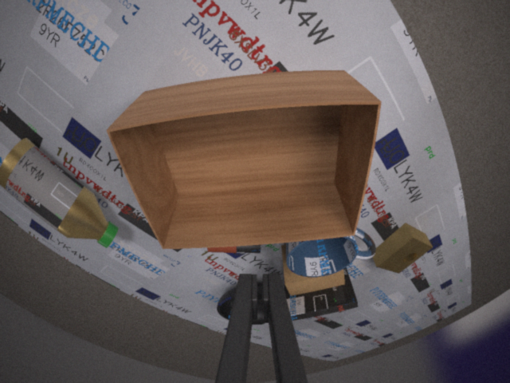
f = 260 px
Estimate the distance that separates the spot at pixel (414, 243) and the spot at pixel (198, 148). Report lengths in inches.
12
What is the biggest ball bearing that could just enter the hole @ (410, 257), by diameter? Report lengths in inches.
1
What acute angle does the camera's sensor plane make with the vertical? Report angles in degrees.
50
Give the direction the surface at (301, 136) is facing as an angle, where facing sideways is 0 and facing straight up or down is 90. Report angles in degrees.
90
